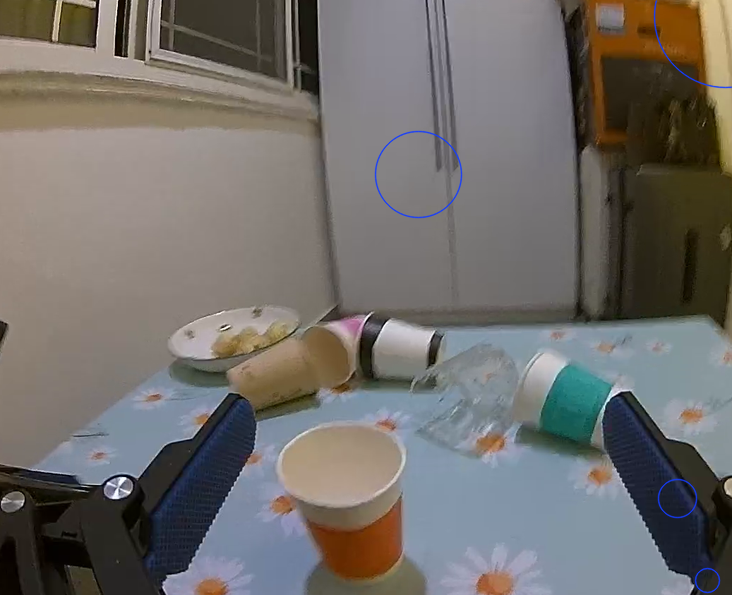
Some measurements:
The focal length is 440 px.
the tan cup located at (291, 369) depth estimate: 45.2 cm
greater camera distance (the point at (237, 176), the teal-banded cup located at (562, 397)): the point at (237, 176)
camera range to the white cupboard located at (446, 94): 152.1 cm
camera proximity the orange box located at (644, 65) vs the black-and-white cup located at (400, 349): the black-and-white cup
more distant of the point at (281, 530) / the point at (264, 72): the point at (264, 72)
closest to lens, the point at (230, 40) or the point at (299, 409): the point at (299, 409)
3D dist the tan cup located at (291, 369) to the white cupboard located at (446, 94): 142.1 cm
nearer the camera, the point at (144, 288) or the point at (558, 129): the point at (144, 288)
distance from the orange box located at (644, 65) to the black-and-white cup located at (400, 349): 128.4 cm
